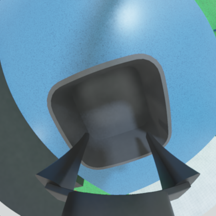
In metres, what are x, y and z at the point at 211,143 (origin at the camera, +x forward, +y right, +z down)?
(0.308, 0.580, 0.206)

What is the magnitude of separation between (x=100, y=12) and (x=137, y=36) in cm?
8.5

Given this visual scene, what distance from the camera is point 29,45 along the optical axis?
13.3cm

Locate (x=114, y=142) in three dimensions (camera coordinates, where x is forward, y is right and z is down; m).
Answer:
(0.167, 0.011, 0.062)

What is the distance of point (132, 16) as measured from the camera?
0.403ft

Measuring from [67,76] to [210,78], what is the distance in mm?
351

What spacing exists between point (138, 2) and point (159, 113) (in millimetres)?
226

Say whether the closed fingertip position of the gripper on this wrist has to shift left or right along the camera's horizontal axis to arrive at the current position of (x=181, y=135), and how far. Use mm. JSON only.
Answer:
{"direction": "right", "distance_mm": 179}

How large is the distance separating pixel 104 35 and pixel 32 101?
19.1 centimetres

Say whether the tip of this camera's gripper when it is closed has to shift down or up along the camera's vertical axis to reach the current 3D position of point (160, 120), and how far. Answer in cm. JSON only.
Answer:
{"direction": "up", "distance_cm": 1.9}

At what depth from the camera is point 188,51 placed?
0.139 m

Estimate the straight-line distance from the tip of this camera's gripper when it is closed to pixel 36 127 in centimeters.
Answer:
19.3

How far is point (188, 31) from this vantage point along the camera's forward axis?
12.2 centimetres

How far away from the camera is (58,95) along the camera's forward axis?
0.109m

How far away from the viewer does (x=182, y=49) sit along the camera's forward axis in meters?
0.138

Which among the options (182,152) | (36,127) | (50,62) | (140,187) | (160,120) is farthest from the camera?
(140,187)

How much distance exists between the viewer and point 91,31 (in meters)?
0.134

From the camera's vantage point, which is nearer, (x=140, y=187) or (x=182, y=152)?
(x=182, y=152)

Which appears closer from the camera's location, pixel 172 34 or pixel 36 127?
pixel 172 34

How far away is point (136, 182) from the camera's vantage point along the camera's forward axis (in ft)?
0.830

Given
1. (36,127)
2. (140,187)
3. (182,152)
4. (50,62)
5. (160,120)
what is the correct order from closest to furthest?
(160,120)
(50,62)
(36,127)
(182,152)
(140,187)

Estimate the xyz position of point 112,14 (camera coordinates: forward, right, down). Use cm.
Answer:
(12.3, 0.4, -17.0)

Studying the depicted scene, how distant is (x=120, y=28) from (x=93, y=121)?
6.99 inches

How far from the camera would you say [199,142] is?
21.5cm

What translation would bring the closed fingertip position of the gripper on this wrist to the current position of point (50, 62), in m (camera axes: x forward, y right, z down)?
(0.021, -0.122, -0.120)

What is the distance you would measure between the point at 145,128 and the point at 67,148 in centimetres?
17.8

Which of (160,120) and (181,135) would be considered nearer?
(160,120)
